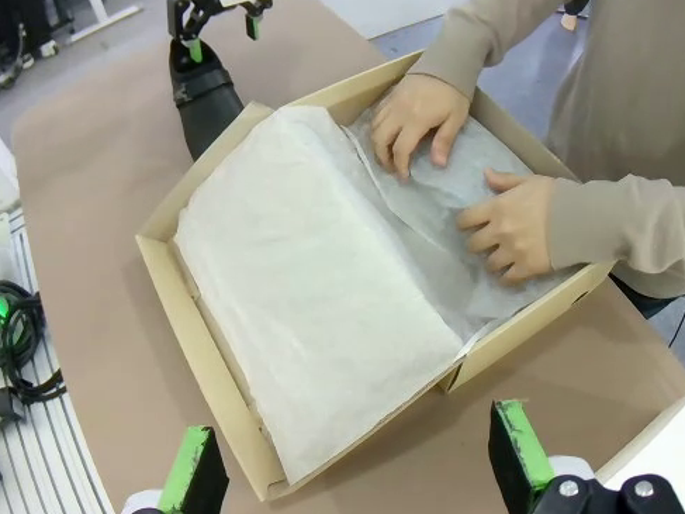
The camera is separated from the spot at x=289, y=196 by 17.9 inches.
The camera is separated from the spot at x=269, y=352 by 18.5 inches.
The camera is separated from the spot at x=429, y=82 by 19.6 inches.
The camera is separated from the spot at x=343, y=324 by 16.6 inches.
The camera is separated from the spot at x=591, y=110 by 20.0 inches.
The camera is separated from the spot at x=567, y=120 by 22.8 inches.
